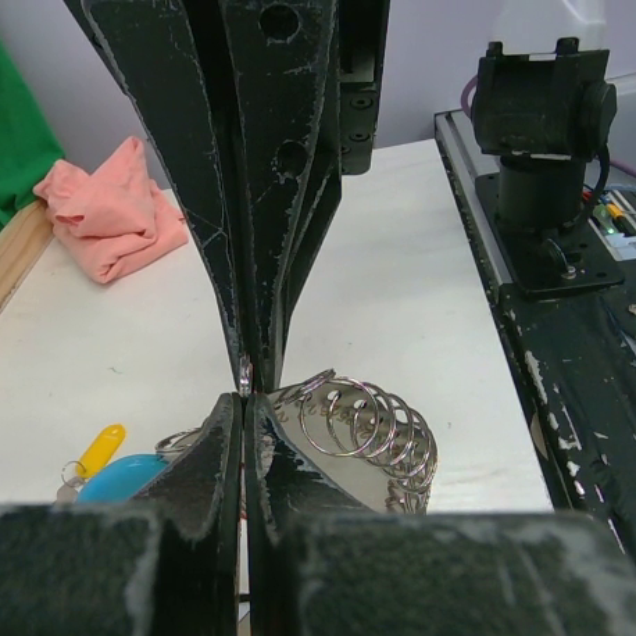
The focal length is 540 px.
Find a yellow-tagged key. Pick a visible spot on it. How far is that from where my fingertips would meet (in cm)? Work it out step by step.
Where the fingertips would meet: pixel (244, 402), depth ≈ 14.9 cm
Yellow-tagged key: pixel (107, 443), depth ≈ 39.3 cm
Forward = object depth - fingertip depth = 39.3 - 14.9 = 24.4 cm
Right of the fingertips ≈ -10.3 cm
Down from the fingertips ≈ 6.2 cm
Straight-line distance = √(forward² + right² + down²) = √(24.4² + (-10.3)² + 6.2²) = 27.2 cm
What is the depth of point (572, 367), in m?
0.342
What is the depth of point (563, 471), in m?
0.295
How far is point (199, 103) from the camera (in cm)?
11.6
